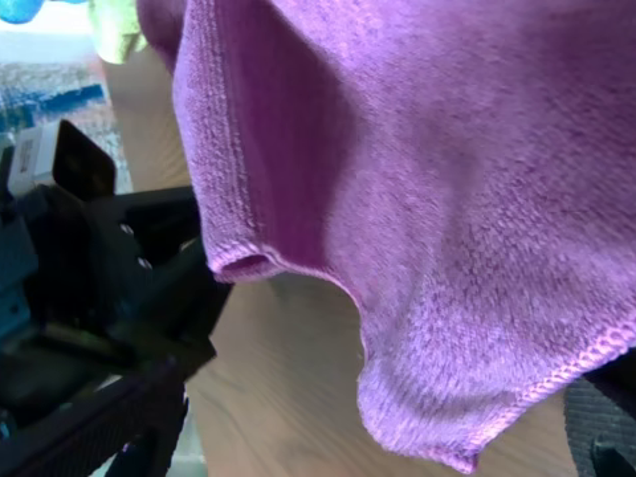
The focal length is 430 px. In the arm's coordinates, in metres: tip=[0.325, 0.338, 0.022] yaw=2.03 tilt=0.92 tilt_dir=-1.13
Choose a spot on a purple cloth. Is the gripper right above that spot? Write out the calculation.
Purple cloth: pixel (512, 160)
Where the gripper would land: (432, 361)
Error right in the picture: about 0.003 m
Error up in the picture: about 0.047 m
Picture right, in the arm's axes = (cos(yaw), sin(yaw)) = (cos(2.03), sin(2.03)) = (-0.443, 0.896)
Picture up, in the arm's axes = (-sin(yaw), cos(yaw)) = (-0.896, -0.443)
Move = error right * picture right + error up * picture up = 0.003 * (-0.443, 0.896) + 0.047 * (-0.896, -0.443) = (-0.043, -0.018) m
New position = tip + move = (0.325, 0.338) + (-0.043, -0.018) = (0.282, 0.320) m
Length of the move = sqrt((-0.043)^2 + (-0.018)^2) = 0.047 m
Lined up (within 0.02 m)? 0.047 >= 0.02, so no
